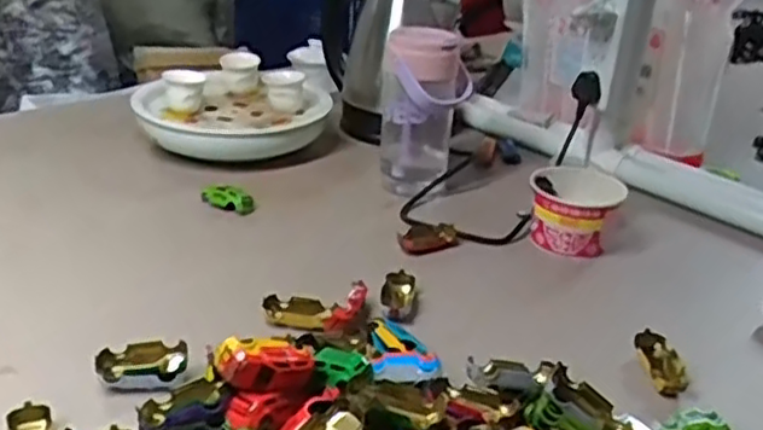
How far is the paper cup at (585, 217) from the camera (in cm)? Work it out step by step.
Opposite edges: (532, 191), (628, 192)
Real size ≈ 10.0 cm
Apparent size = √((628 - 532)² + (192 - 191)²) = 96 px
Focal length ≈ 800 px
Distance from the camera = focal length × real size / apparent size = 800 × 10.0 / 96 = 83.3 cm
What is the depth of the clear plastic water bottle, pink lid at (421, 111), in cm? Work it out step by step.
Opposite edges: (414, 26), (410, 196)
Real size ≈ 19.4 cm
Apparent size = √((414 - 410)² + (196 - 26)²) = 170 px
Distance from the camera = focal length × real size / apparent size = 800 × 19.4 / 170 = 91.3 cm
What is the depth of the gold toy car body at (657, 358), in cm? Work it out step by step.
Opposite edges: (644, 329), (679, 393)
Real size ≈ 5.9 cm
Apparent size = √((679 - 644)² + (393 - 329)²) = 73 px
Distance from the camera = focal length × real size / apparent size = 800 × 5.9 / 73 = 64.7 cm
